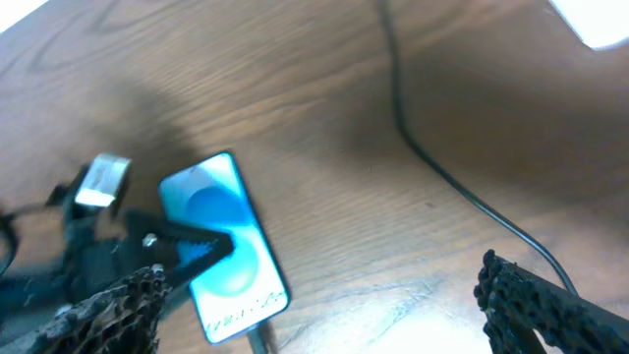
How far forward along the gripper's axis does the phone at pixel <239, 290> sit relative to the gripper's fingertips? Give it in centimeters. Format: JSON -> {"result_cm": 14.0}
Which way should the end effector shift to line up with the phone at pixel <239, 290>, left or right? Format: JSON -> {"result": "left"}
